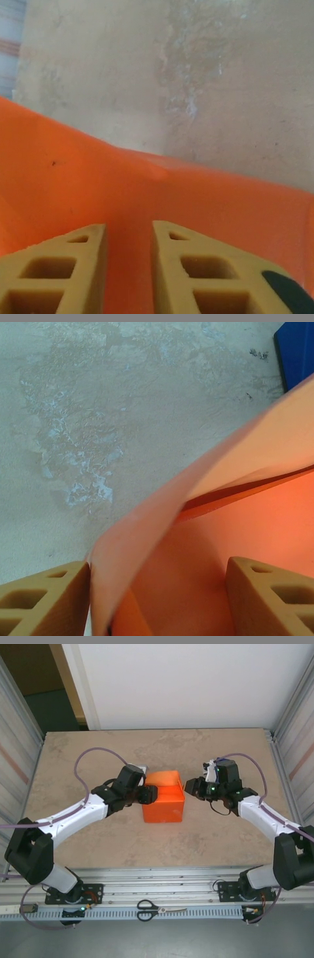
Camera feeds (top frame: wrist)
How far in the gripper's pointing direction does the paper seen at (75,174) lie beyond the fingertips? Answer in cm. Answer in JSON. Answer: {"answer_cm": 1.1}
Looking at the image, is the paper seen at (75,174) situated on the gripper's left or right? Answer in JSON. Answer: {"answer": "left"}
